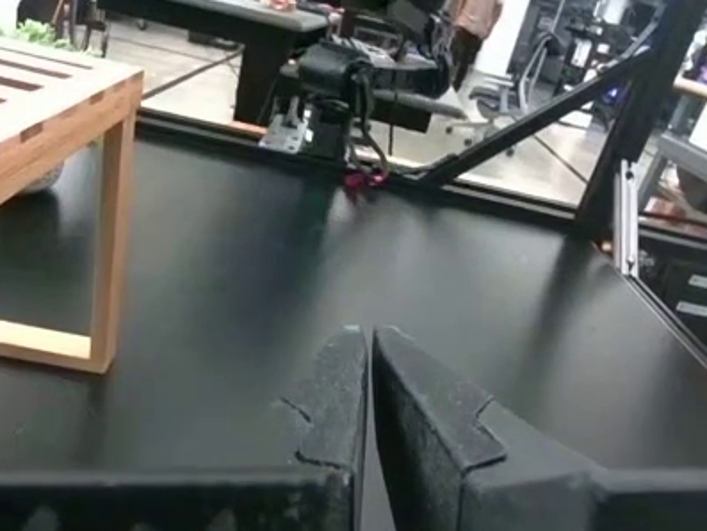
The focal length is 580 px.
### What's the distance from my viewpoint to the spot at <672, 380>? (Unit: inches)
~19.2 in

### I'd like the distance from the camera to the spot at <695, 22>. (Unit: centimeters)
~68.5 cm

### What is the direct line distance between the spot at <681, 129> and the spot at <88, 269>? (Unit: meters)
~4.406 m

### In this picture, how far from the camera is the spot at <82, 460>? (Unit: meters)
~0.274 m

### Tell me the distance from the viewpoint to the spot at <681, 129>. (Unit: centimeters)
~399.3 cm

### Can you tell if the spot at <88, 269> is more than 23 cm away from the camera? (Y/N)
Y

